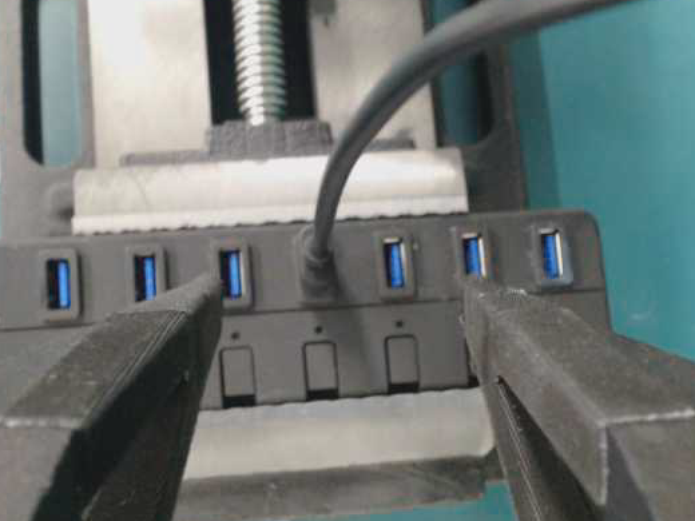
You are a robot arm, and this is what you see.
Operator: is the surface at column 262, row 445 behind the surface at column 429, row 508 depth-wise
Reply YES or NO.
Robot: NO
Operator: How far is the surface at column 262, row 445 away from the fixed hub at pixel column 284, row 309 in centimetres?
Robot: approximately 3.4 cm
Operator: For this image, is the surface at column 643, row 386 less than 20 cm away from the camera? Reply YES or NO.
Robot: YES
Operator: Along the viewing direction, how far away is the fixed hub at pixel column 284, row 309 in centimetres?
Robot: approximately 21.9 cm
